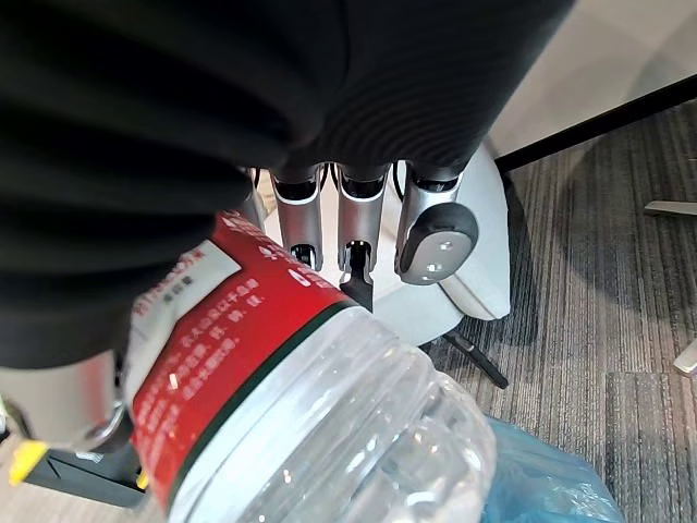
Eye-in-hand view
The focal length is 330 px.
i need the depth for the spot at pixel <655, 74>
69.2 centimetres
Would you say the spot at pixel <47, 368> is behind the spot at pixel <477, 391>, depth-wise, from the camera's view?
nope
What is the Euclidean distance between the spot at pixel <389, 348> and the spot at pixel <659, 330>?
64.6 centimetres
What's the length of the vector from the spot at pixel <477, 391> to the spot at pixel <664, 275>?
36.6 centimetres
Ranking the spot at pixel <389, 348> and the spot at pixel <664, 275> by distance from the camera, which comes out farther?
the spot at pixel <664, 275>
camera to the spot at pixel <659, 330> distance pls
50.1 centimetres
